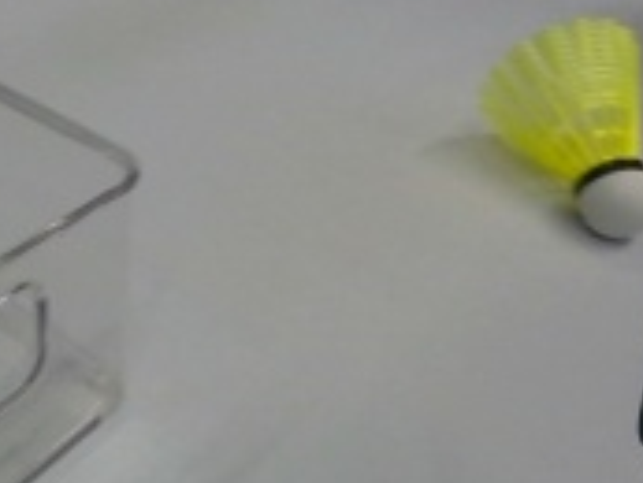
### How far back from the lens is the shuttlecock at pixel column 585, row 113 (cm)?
Somewhere near 33.2 centimeters.

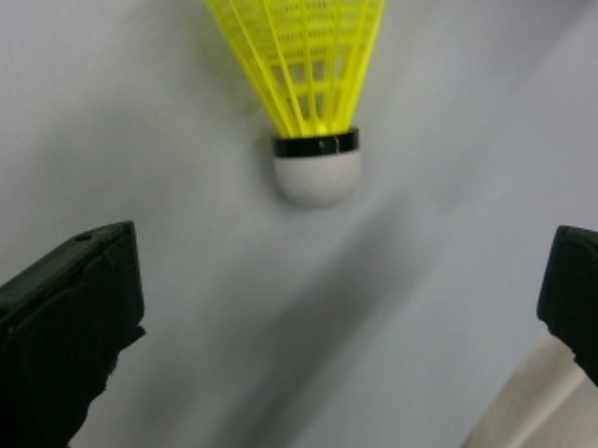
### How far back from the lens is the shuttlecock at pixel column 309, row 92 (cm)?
Somewhere near 11.4 centimeters.

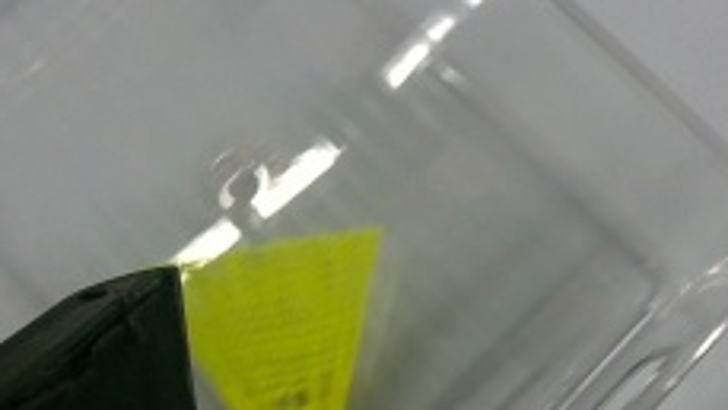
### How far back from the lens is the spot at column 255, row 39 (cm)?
Somewhere near 24.5 centimeters.

